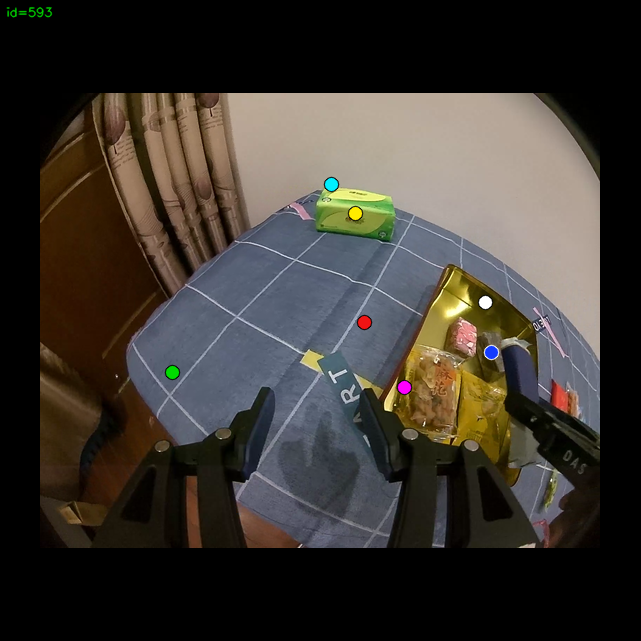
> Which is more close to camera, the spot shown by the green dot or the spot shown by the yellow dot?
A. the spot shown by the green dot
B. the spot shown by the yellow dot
A
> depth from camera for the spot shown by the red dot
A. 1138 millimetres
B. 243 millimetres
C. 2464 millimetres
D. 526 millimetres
B
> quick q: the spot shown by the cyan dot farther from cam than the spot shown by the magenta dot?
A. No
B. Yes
B
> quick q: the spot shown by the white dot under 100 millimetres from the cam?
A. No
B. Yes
A
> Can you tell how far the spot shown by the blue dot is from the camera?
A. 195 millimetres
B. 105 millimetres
A
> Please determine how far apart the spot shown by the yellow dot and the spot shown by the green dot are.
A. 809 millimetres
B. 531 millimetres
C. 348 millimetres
C
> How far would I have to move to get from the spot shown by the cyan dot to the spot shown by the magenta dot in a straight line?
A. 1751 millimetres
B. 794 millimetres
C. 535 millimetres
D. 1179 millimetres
C
